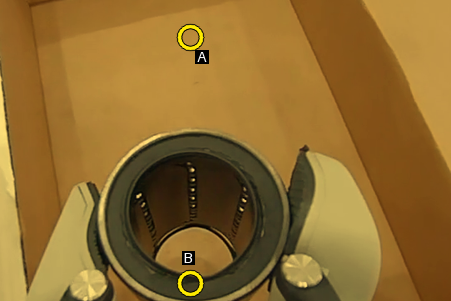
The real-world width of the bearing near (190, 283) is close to 5 cm.
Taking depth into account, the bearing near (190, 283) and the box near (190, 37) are 24 cm apart.
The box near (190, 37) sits 30 cm from the camera.
